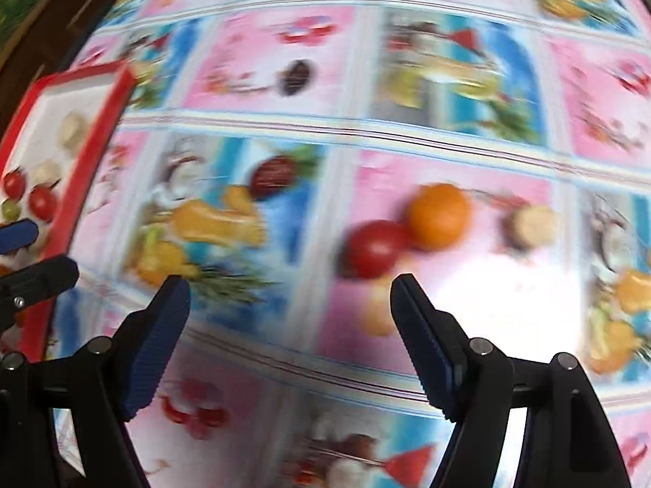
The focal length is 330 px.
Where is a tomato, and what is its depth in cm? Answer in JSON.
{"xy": [373, 248], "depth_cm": 14.7}
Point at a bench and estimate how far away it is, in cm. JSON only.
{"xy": [453, 68], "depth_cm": 19.9}
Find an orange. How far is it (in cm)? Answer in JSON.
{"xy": [440, 216], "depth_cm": 13.9}
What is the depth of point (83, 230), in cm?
23.5
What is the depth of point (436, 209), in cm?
14.1
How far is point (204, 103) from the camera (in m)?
0.245
